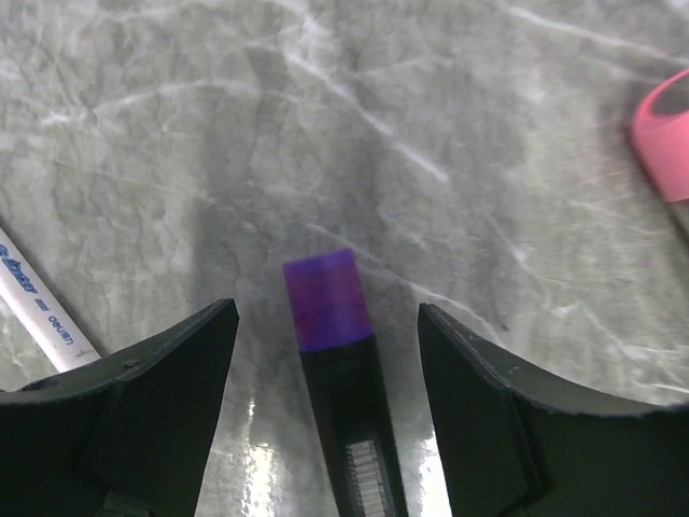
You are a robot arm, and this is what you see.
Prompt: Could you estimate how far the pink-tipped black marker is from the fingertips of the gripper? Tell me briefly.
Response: It's 14 millimetres.

